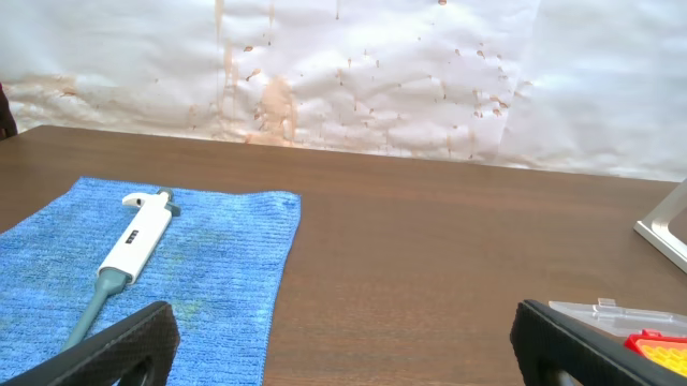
[request] Measure the sideways offset of the pipette @ column 135, row 241 from the jaws. Tell me briefly.
[reply] It comes to 20.5 cm left.
[request] How far must you still advance to be level with the cloth @ column 237, row 267? Tell me briefly.
[reply] 19.5 cm ahead.
[request] Does the cloth @ column 237, row 267 sit on the left-hand side of the gripper in this picture?
[reply] Yes
[request] What distance is the pipette @ column 135, row 241 from the camera at? Tell me briefly.
[reply] Close to 33.2 cm.
